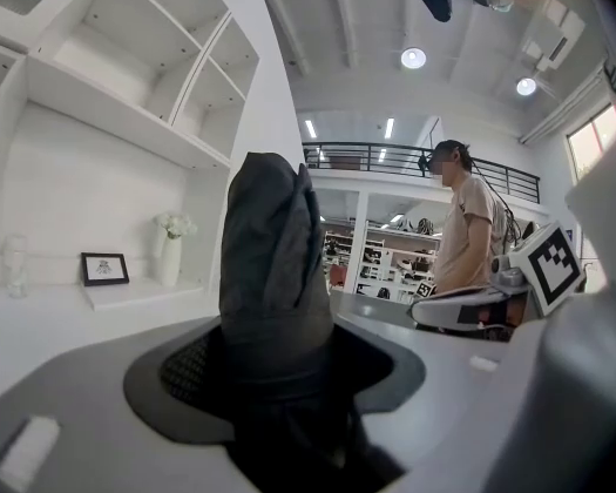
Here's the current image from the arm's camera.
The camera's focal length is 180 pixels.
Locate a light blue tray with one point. light blue tray not visible
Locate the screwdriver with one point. not in this picture
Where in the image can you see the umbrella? column 269, row 274
